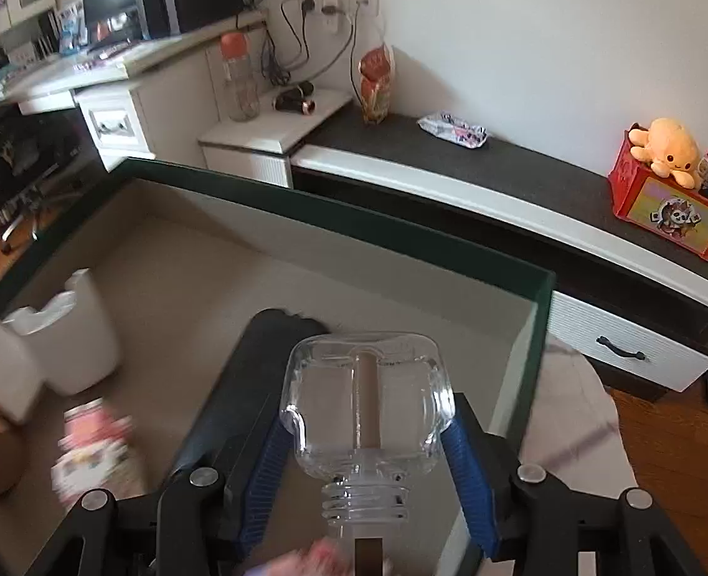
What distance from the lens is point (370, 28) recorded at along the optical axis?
91.6 centimetres

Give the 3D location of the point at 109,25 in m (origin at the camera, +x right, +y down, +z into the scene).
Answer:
(-1.087, -1.179, 1.143)

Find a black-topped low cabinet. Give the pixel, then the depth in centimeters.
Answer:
(495,161), 89.9 centimeters

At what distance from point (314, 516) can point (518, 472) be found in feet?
0.32

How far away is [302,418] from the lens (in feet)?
0.33

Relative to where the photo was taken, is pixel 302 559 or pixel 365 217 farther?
pixel 365 217

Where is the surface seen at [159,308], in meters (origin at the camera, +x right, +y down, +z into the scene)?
(-0.117, 0.011, 0.210)

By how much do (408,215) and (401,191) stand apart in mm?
79

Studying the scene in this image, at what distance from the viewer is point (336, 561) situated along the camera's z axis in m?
0.11

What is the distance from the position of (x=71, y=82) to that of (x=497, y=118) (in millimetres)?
1229

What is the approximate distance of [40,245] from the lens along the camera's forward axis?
0.610ft

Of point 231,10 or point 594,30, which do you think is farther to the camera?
point 231,10

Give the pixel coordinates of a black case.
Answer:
(246, 379)

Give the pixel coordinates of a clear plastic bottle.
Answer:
(367, 398)

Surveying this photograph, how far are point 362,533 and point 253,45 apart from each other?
4.150 feet

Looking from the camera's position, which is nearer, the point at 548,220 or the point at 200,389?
the point at 200,389

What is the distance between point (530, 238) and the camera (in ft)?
2.56

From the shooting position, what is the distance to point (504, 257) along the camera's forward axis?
0.521 ft

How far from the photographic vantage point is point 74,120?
4.456ft

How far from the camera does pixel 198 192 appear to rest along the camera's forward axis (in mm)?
220

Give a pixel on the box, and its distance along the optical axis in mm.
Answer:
(340,230), 191 mm
